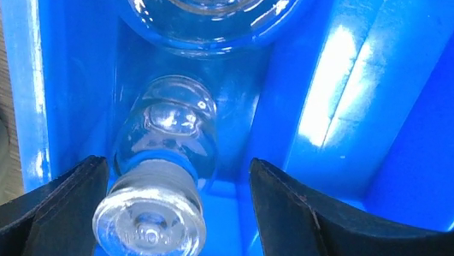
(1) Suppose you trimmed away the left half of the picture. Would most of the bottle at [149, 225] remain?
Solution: no
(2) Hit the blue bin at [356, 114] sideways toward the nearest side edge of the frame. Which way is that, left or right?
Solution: right
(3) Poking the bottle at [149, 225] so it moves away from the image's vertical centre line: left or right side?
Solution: right
